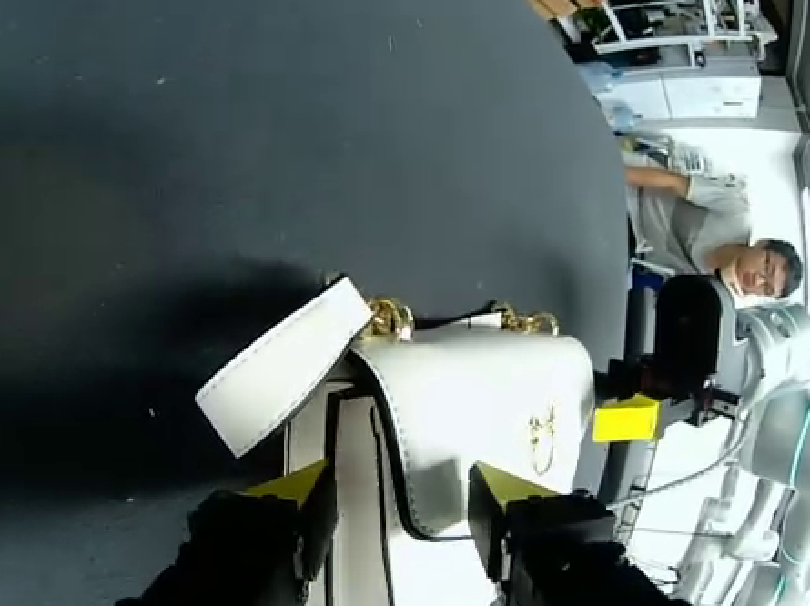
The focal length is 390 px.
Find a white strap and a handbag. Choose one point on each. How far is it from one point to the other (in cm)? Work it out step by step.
White strap: pixel (250, 397), depth ≈ 8.4 cm
Handbag: pixel (408, 403), depth ≈ 10.1 cm
Offset in the image plane ≈ 3.7 cm
Depth offset = 10.1 - 8.4 = 1.7 cm
Straight-line distance = √(offset in the image plane² + depth offset²) = √(3.7² + 1.7²) = 4.1 cm
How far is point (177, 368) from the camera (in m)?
0.104
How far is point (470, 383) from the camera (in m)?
0.123
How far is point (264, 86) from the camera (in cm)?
11.2
